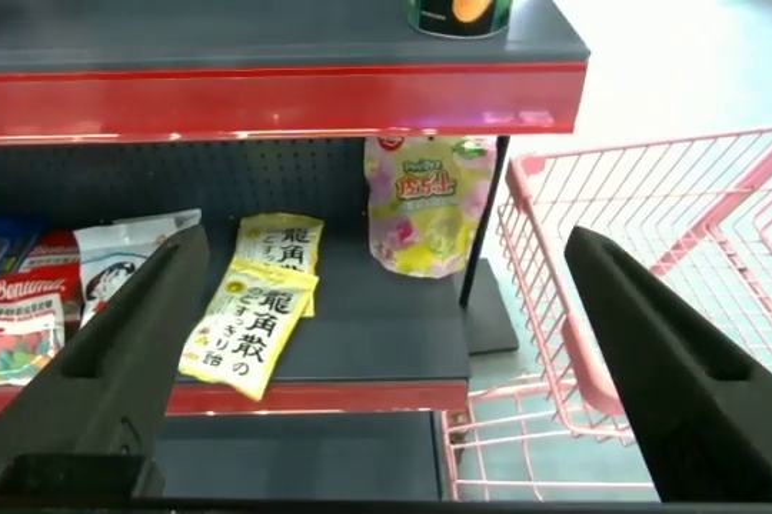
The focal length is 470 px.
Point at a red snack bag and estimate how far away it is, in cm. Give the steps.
Position in the image: (33, 294)
Opposite edges: (13, 385), (41, 268)
Apparent size = sqrt((41 - 13)^2 + (385 - 268)^2) = 120 px
Physical size ≈ 16.0 cm
Depth = focal length * physical size / apparent size = 470 * 16.0 / 120 = 62.7 cm
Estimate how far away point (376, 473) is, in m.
0.877
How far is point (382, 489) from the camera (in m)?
0.859
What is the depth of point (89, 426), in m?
0.068
